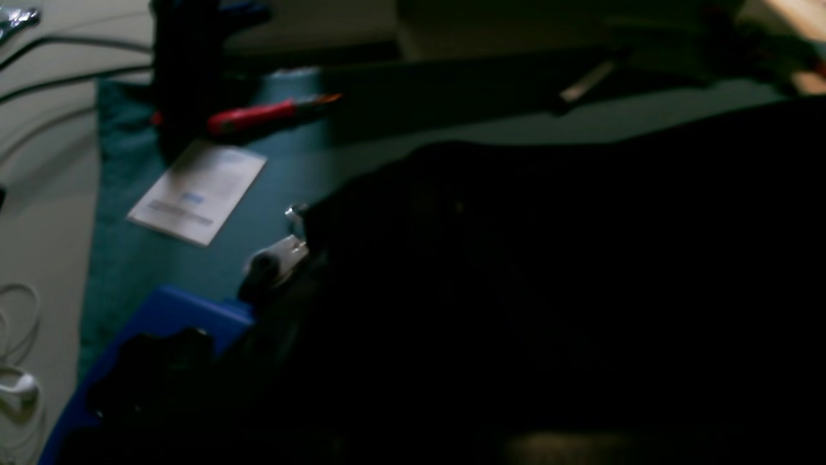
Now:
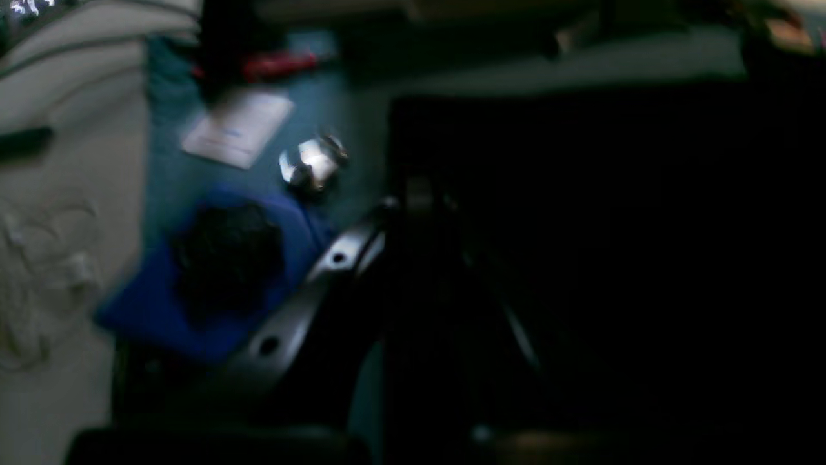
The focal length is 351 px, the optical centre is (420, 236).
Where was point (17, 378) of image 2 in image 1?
out of view
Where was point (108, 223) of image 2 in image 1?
[48, 310]
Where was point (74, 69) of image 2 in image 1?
[26, 110]
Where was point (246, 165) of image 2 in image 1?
[205, 240]
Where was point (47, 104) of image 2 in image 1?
out of view
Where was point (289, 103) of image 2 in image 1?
[260, 160]
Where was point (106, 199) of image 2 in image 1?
[48, 280]
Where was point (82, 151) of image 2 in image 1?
[26, 217]
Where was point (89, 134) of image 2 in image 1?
[35, 194]
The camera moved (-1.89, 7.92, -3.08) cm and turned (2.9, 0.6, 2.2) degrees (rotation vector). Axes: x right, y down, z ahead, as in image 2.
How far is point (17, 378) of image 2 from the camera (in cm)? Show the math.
Same point in image 1: out of view, so can't triangulate
Depth by eye ~ 19.9 cm
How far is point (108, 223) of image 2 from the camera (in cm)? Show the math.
Same point in image 1: (48, 310)
Lens distortion: small
Corrected for the turn = (48, 310) rotated by (-2.9, -0.6, -2.2) degrees = (39, 344)
Shift in y = 344 - 223 = 121 px
Pixels from centre = 344 - 236 = 108 px
Depth = (focal length * move down - pixels from centre * move ahead) / shift = (351 * 7.92 - 108 * (-3.08)) / 121 = (2779.92 - (-332.64)) / 121 = 3112.56 / 121 = 25.7 cm
